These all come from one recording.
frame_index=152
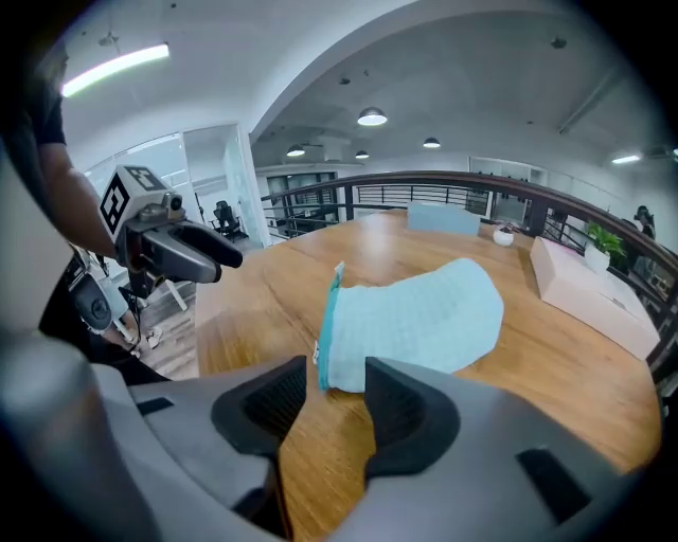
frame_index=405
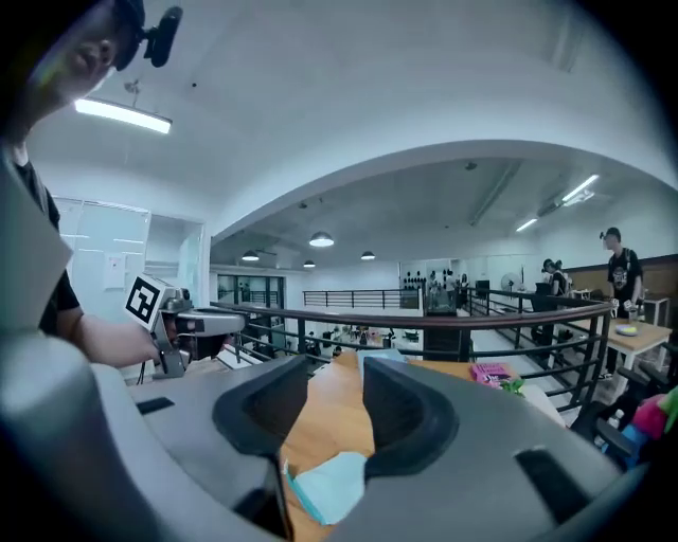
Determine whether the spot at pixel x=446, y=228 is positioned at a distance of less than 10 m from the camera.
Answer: yes
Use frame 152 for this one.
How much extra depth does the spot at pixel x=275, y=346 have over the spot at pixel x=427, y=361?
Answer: 0.041 m
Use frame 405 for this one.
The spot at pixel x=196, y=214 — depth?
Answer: 2.029 m
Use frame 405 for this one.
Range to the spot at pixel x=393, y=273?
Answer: 6.389 m
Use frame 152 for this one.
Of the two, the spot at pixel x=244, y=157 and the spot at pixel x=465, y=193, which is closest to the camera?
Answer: the spot at pixel x=244, y=157
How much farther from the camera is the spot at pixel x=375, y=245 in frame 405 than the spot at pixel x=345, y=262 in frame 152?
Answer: 6.061 m
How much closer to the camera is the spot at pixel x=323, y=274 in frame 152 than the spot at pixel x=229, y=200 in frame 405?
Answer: 1.819 m
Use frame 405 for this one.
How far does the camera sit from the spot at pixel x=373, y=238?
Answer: 6.410 m
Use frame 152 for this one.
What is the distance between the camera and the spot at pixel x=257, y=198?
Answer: 2.361 m
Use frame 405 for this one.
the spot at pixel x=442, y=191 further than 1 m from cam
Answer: yes
